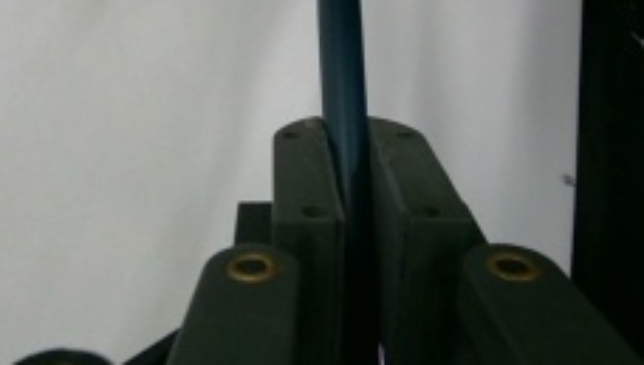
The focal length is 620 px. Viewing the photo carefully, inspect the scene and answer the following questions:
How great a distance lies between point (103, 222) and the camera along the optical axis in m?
0.168

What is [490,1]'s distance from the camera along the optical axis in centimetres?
20.4

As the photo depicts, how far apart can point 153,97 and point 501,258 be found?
0.142 meters

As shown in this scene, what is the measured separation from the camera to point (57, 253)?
0.537 feet

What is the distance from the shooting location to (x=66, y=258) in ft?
0.535

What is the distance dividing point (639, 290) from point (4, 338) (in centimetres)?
18.7

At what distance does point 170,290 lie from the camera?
158 mm

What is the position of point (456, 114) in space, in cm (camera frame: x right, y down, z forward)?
(3.9, -2.0, 18.3)

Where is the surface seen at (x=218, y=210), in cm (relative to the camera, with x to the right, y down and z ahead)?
(-2.9, 0.8, 16.9)

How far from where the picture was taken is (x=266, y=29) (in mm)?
200

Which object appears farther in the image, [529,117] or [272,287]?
[529,117]

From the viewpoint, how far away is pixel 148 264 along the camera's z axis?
6.37 inches

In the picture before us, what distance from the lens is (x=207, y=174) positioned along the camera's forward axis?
6.87 inches

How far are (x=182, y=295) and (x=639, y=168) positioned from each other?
16.8 centimetres

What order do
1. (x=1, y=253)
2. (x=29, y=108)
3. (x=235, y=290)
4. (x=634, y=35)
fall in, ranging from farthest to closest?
(x=634, y=35) > (x=29, y=108) > (x=1, y=253) > (x=235, y=290)

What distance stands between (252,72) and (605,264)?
0.433 feet
